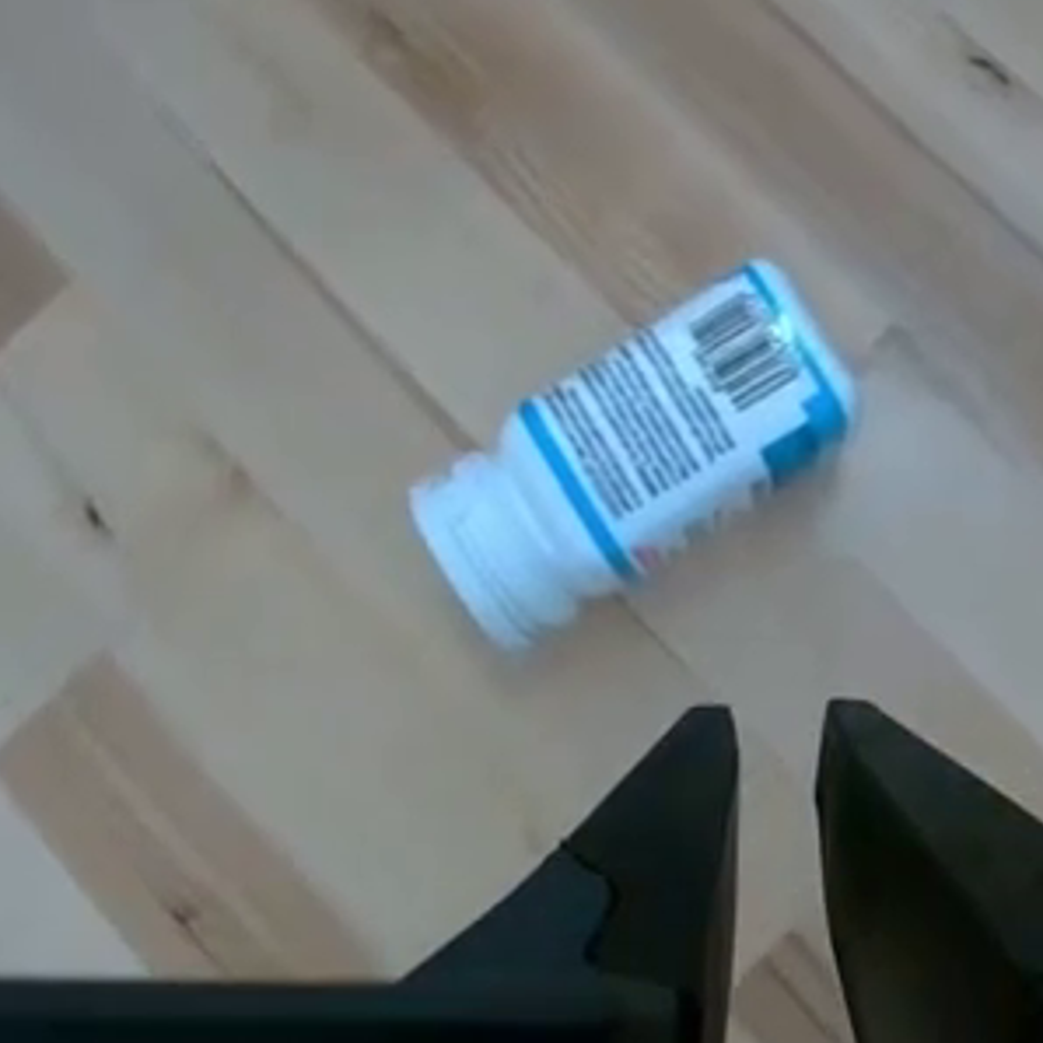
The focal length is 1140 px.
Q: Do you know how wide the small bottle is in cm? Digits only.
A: 3.6
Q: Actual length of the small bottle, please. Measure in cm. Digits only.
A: 8.2
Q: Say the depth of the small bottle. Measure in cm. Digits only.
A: 20.6
